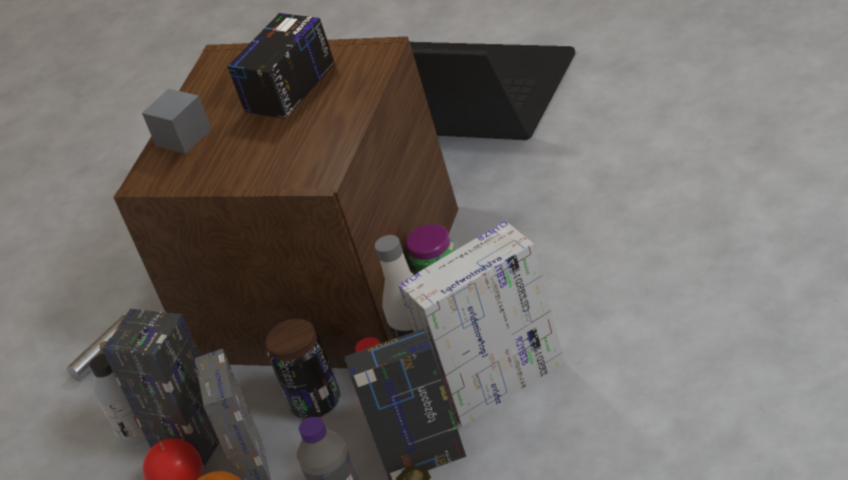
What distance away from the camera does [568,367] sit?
216.8cm

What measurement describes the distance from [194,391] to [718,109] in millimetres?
871

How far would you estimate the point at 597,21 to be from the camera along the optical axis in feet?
8.993

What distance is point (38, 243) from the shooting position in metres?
2.645

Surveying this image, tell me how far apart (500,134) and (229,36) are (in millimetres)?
644

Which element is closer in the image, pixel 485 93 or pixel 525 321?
pixel 525 321

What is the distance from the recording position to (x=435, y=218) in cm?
237.5

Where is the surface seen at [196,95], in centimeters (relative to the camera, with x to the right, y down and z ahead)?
(-28.8, -18.3, 219.9)

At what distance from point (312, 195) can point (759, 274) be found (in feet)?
1.925

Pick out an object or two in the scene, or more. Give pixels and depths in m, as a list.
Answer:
- box [161,378]: 2.094 m

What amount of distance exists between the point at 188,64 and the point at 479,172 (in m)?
0.669

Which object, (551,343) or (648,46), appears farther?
(648,46)

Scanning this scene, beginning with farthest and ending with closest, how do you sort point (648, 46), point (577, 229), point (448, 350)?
point (648, 46), point (577, 229), point (448, 350)

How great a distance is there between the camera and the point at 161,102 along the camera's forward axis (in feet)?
7.237

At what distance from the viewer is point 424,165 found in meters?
2.335

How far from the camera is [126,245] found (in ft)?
8.486

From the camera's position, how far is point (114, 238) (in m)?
2.607

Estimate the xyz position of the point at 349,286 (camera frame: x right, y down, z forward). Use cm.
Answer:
(-9.3, 5.8, 215.7)
